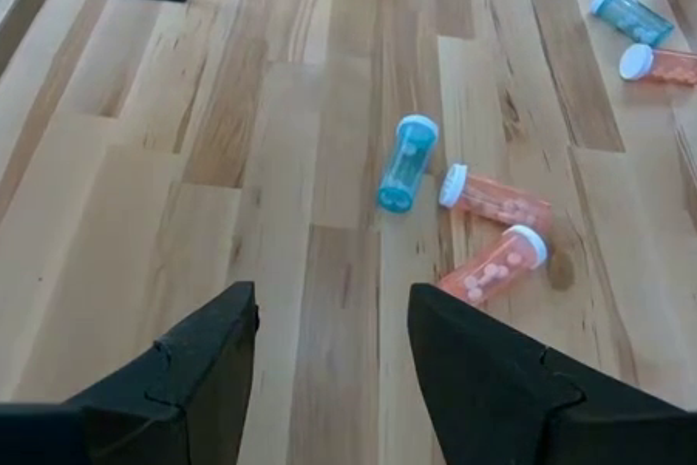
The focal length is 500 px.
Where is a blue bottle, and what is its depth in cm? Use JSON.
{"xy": [418, 132], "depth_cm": 32.1}
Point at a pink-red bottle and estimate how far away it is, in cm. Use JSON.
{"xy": [671, 67], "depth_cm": 38.8}
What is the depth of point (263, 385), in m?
0.256
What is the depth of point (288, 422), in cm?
24.8
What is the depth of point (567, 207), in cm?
32.7
